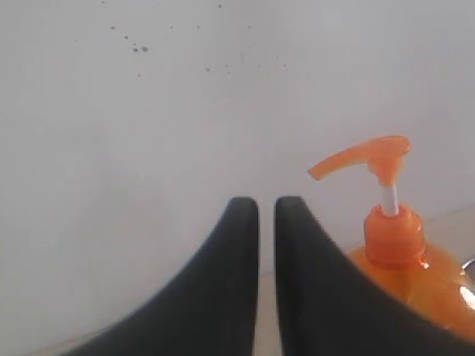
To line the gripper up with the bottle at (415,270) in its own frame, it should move 9 centimeters right and 14 centimeters down.
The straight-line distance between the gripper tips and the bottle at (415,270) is 25 centimeters.
